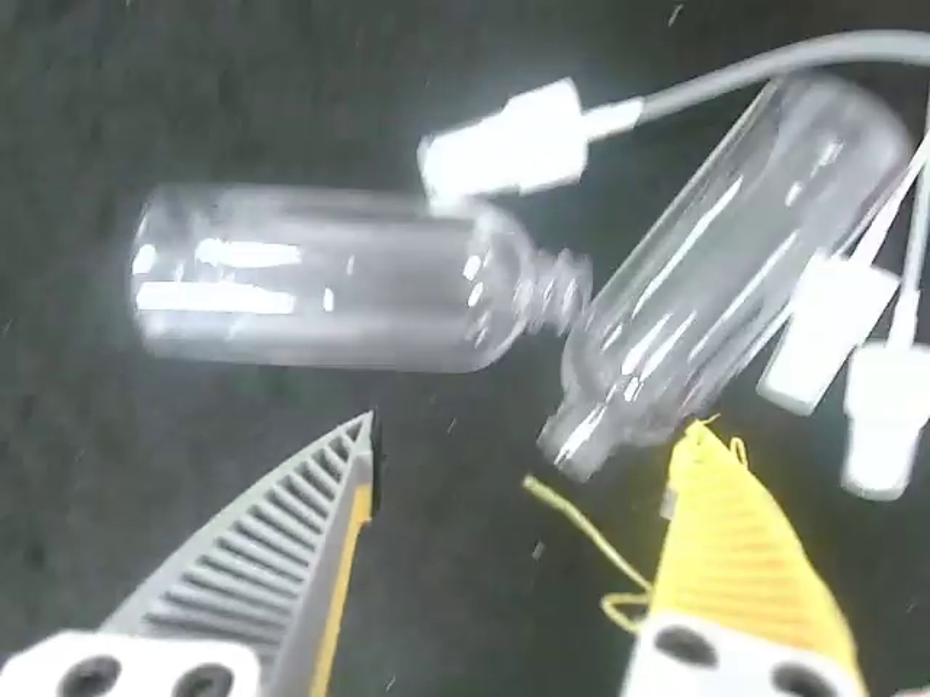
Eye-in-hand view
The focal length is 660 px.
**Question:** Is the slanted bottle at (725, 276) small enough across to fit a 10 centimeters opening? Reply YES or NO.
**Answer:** YES

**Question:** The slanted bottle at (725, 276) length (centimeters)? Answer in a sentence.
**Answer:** My estimate is 14.1 centimeters.

